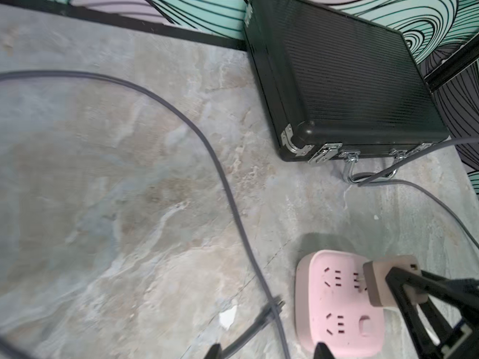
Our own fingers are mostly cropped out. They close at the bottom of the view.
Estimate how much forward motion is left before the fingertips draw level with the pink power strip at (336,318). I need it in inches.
4.3 inches.
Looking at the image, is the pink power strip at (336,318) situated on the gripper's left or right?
Right.
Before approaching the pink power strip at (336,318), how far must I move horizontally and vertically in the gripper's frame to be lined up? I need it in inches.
Right by 2.7 inches, down by 4.2 inches.
